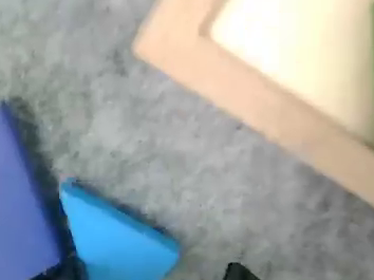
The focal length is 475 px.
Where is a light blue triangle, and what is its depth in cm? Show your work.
Position in the image: (116, 252)
Endpoints: (83, 262), (172, 237)
Apparent span = sqrt((172 - 83)^2 + (262 - 237)^2) = 92 px
True span: about 2.3 cm
Distance = focal length * true span / apparent span = 475 * 2.3 / 92 = 11.9 cm
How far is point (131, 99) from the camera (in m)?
0.111
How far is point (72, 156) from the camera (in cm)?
11.6
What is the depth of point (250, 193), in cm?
12.1
